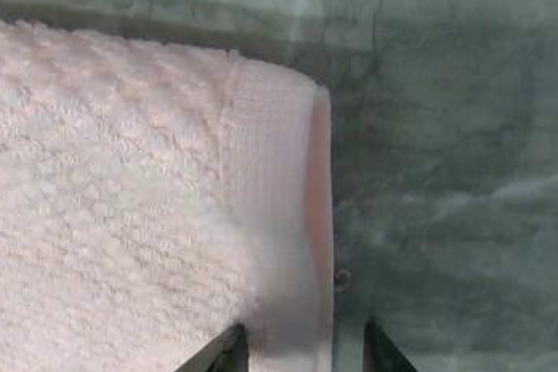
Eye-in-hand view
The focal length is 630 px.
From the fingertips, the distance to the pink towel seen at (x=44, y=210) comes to 6cm.
